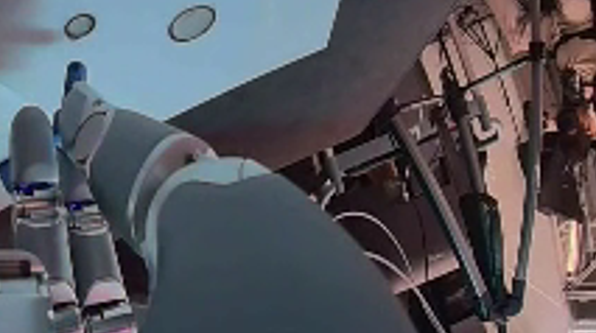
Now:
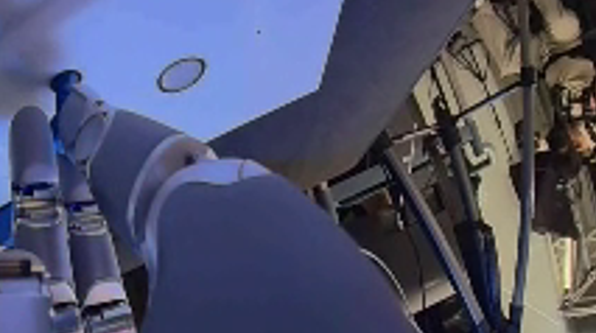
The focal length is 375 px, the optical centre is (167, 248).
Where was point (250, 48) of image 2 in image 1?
[260, 1]
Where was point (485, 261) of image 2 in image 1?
[489, 233]
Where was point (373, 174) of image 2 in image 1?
[380, 144]
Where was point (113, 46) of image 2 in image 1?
out of view
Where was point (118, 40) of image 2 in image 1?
out of view
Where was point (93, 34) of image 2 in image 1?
out of view
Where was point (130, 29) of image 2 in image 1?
out of view
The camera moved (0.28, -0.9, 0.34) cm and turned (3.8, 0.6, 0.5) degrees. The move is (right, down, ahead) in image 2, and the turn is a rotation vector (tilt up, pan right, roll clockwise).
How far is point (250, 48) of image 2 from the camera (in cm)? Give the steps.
In image 1: (260, 1)
Lens distortion: too large to triangulate
Depth by eye ≈ 16.9 cm
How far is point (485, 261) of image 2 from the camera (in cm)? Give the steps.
In image 1: (489, 233)
Lens distortion: too large to triangulate
Depth by eye ≈ 53.0 cm
